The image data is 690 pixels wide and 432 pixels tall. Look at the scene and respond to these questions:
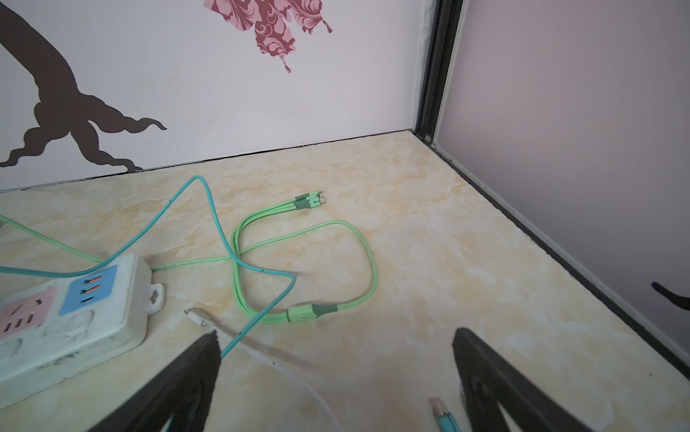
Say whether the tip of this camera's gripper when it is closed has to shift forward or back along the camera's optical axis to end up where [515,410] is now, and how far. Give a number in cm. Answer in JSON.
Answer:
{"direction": "back", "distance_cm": 3.0}

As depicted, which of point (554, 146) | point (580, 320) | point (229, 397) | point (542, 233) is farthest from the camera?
point (542, 233)

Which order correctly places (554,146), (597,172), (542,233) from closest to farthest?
1. (597,172)
2. (554,146)
3. (542,233)

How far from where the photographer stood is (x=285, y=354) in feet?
0.602

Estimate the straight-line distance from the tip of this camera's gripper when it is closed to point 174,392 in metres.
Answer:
0.051

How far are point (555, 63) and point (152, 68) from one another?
54.2 centimetres

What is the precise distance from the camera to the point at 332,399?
0.530 feet

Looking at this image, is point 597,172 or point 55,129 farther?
point 55,129

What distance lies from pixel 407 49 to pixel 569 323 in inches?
17.21

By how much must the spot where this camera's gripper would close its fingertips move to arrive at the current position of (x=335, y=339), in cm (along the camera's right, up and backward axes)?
(0.1, -4.8, -9.6)

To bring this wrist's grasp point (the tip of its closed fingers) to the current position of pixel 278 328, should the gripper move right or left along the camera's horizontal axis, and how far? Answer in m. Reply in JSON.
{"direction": "left", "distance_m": 0.045}

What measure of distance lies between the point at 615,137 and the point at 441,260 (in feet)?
0.647

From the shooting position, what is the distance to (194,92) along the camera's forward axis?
0.405 metres

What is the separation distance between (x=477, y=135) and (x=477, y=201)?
0.492 feet

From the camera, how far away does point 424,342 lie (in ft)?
0.607

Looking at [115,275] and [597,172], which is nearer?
[115,275]

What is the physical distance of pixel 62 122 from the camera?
0.385 m

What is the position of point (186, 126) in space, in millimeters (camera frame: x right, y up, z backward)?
(-262, 129, -428)

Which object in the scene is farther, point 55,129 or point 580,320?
point 55,129

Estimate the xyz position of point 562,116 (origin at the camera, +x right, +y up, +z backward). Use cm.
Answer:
(25.6, 9.3, -27.1)

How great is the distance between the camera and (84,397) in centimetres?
16.9

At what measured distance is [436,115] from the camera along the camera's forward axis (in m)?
0.478

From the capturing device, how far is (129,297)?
19.3 centimetres

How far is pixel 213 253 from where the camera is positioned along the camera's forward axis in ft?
0.859

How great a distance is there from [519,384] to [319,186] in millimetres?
298

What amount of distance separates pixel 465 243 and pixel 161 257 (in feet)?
1.063

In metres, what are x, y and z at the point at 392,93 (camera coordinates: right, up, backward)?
(0.114, 0.207, -0.478)
